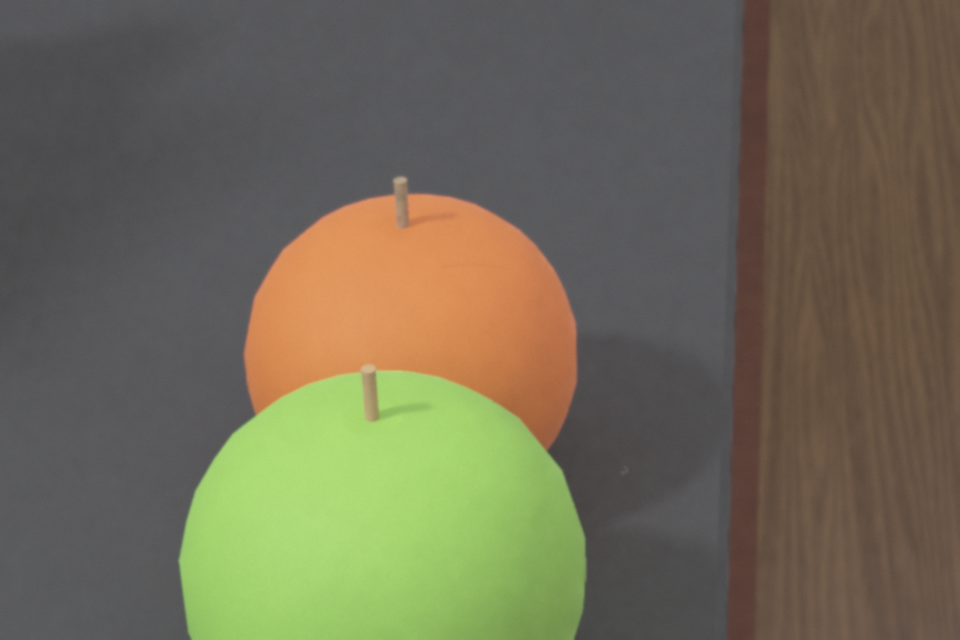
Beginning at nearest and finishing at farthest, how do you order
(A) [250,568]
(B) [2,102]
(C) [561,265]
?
(A) [250,568]
(C) [561,265]
(B) [2,102]

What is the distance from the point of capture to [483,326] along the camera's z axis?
500 millimetres

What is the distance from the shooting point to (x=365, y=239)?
1.672 feet

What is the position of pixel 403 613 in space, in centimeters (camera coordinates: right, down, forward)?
(-1.3, 4.8, 43.5)

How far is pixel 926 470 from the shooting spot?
1.802 m

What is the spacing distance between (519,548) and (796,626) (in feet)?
4.116

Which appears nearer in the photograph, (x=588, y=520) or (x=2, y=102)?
(x=588, y=520)

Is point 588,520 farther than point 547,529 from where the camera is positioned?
Yes

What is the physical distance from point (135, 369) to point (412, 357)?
4.20 inches

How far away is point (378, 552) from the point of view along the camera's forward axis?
1.427 feet

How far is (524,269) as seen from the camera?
51.2cm

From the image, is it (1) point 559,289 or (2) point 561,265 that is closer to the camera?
(1) point 559,289

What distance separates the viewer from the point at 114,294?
608 millimetres

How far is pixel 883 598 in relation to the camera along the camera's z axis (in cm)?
169.3

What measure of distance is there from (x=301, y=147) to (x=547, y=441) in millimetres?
165

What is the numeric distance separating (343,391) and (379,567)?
39mm

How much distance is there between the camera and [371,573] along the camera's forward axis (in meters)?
0.434

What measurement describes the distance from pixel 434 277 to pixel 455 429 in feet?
0.188

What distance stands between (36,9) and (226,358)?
18.4 centimetres

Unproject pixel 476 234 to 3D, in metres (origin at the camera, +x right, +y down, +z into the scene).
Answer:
(-0.001, -0.016, 0.512)

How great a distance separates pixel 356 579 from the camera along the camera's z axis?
17.11 inches

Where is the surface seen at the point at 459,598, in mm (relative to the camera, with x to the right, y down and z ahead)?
(-3, 46, 437)

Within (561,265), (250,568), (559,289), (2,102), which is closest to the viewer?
(250,568)
